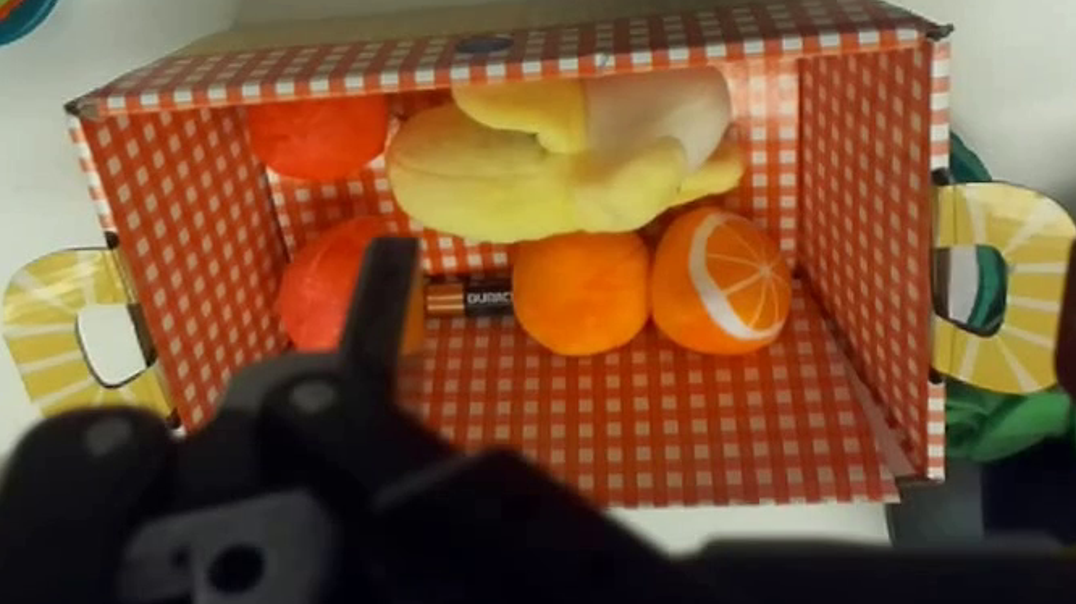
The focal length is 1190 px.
Input: Which image direction, right or left, takes a centred tool toward the soft-looking fruit at pixel (x=719, y=268)?
1. left 2. right
Output: 2. right
Input: Splitting the image down the middle and listing items per half, on which half's list, left or right, does the box at pixel (x=798, y=422) appear?
1. left 2. right
Output: 2. right
